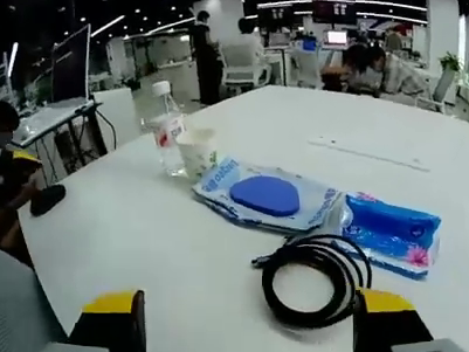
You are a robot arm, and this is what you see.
[request] Which direction, right or left in the image, do you nudge the blue tissue packet seen at 317,198 to move it farther from the paper cup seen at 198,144?
Options: left | right
[reply] right
[request] Suppose the paper cup is to be moved into the blue tissue packet seen at 317,198's column of the photo. Is the needed shift toward the right?
Options: no | yes
[reply] yes
